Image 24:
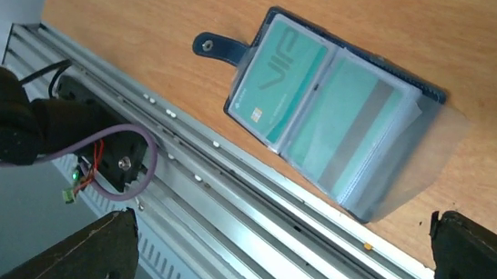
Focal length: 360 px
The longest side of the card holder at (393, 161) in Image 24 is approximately 17.7 centimeters.
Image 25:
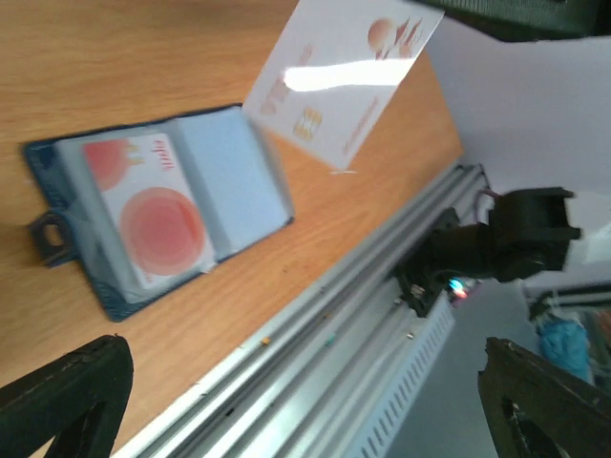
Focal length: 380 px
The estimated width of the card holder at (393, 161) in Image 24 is 10.2 centimeters.
